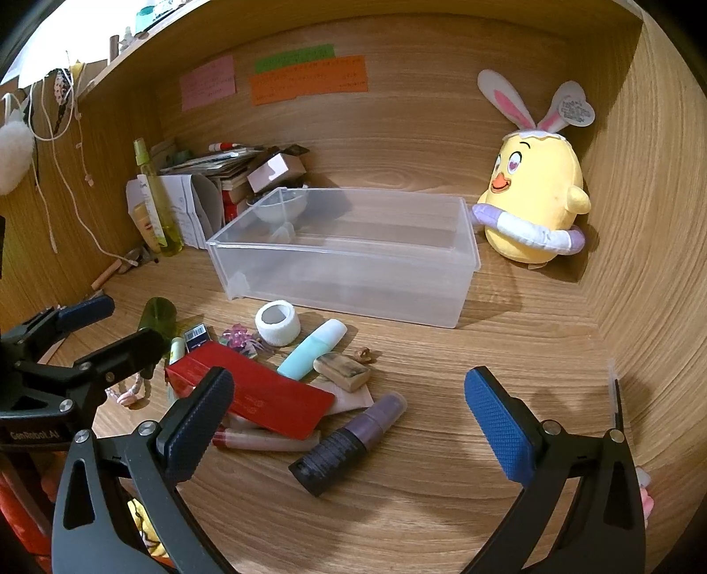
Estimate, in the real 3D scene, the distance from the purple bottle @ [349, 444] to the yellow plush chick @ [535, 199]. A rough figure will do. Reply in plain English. It comes to 0.29 meters.
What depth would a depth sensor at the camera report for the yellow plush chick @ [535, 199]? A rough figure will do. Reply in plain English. Estimated at 0.23 meters.
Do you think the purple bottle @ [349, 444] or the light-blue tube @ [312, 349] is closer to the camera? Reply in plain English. The purple bottle is in front.
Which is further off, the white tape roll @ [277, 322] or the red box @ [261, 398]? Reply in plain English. Probably the white tape roll.
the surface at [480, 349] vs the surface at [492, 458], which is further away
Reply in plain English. The farther one is the surface at [480, 349].
